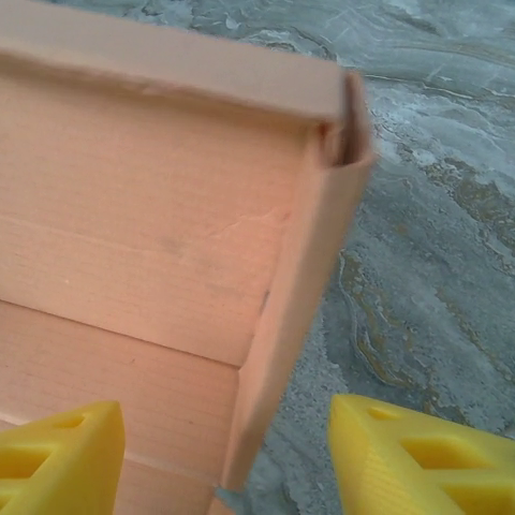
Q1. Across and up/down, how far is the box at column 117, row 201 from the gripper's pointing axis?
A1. Left 0.027 metres, up 0.040 metres.

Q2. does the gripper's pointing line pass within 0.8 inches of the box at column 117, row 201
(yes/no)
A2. No

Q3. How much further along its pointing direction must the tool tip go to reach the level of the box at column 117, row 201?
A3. 0.032 metres.

